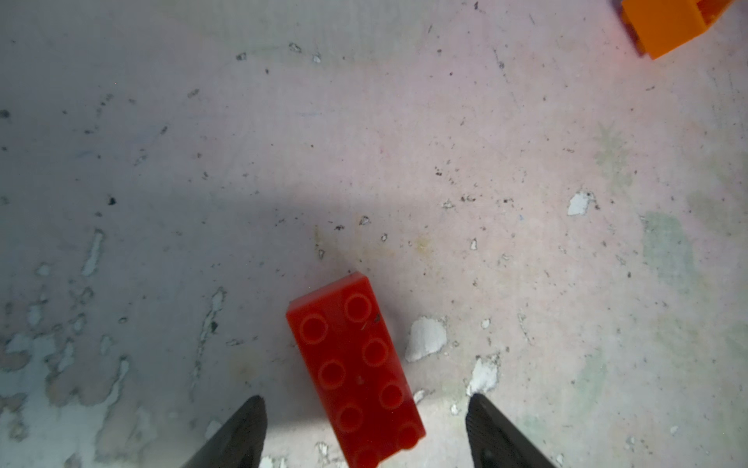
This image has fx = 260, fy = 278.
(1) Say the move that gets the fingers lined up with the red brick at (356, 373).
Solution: left 0.3 cm; up 1.0 cm
